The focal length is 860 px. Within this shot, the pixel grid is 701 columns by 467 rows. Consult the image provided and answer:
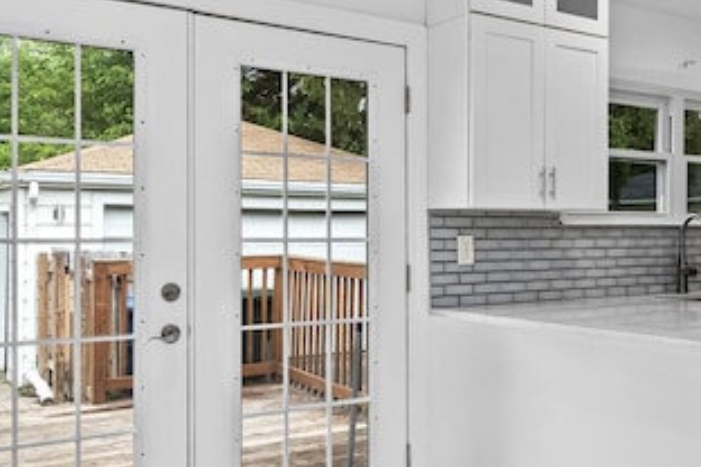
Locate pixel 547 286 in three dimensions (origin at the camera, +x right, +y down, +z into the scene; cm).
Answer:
(93, 25, 397)

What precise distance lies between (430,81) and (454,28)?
0.26m

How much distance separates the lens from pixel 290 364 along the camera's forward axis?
3336 millimetres

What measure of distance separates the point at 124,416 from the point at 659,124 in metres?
3.09

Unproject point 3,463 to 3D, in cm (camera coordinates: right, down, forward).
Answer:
(-105, 71, 288)

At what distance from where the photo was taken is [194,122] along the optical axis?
312 centimetres

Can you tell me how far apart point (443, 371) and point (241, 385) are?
2.91 ft

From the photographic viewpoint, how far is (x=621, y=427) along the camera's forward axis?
2.96 meters

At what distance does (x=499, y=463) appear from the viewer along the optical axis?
3600mm

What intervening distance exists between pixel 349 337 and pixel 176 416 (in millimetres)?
712

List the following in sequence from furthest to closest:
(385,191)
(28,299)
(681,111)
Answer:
(681,111) > (385,191) > (28,299)

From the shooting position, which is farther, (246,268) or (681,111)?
(681,111)

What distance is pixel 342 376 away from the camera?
3.44 m

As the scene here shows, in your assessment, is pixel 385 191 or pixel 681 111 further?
pixel 681 111

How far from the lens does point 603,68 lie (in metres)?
3.69

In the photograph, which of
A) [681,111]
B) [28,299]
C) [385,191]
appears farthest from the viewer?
[681,111]

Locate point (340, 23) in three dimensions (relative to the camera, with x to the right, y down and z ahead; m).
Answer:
(-0.03, -0.82, 3.37)

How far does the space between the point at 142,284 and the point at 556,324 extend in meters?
1.42

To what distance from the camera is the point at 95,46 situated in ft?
9.77

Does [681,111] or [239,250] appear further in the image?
[681,111]

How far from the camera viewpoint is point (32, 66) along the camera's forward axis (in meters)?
2.89

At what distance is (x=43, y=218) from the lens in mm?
2909

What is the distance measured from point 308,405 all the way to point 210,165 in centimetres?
99
